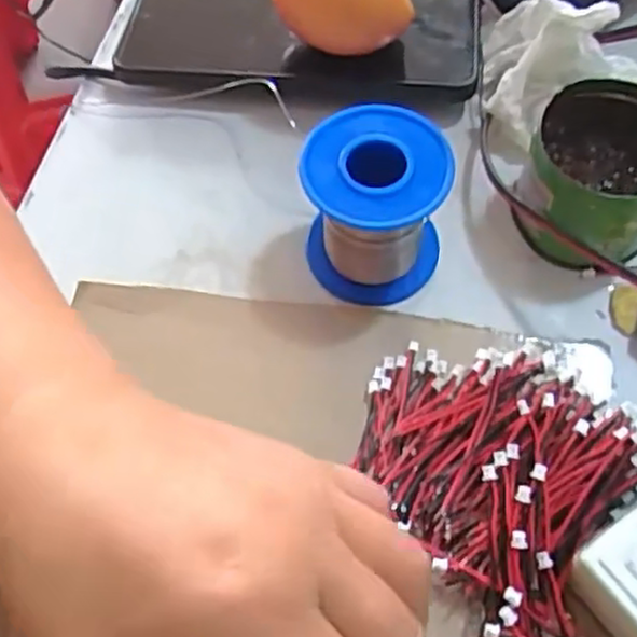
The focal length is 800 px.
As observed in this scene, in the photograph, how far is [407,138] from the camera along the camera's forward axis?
28.6 cm

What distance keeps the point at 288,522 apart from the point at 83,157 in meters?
0.227

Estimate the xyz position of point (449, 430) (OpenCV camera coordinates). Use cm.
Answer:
(4.6, 3.9, 28.1)

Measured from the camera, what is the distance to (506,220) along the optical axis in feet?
1.100

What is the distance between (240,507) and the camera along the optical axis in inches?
7.82

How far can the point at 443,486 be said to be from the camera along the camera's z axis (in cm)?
27.3

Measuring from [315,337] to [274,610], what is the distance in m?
0.141

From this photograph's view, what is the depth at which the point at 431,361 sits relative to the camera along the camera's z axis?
302 millimetres

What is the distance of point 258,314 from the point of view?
0.321 meters

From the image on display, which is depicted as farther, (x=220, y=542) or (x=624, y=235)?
(x=624, y=235)

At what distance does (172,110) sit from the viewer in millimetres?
369

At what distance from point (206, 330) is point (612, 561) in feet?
0.543

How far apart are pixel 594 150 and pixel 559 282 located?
0.056m

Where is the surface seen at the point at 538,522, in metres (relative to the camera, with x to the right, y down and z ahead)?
(0.070, 0.064, 0.258)

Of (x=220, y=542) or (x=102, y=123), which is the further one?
(x=102, y=123)

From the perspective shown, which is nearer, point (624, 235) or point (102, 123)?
point (624, 235)

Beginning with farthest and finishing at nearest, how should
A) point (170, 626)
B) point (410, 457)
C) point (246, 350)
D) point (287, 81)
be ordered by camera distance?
point (287, 81) > point (246, 350) > point (410, 457) > point (170, 626)

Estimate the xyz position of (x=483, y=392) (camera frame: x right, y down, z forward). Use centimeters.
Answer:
(5.8, 2.6, 28.3)

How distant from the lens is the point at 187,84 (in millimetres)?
367

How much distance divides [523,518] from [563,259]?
11.3 cm

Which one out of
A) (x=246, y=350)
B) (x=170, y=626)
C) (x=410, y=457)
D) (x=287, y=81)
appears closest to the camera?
(x=170, y=626)

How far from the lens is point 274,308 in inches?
12.65

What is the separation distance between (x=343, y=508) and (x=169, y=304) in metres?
0.135
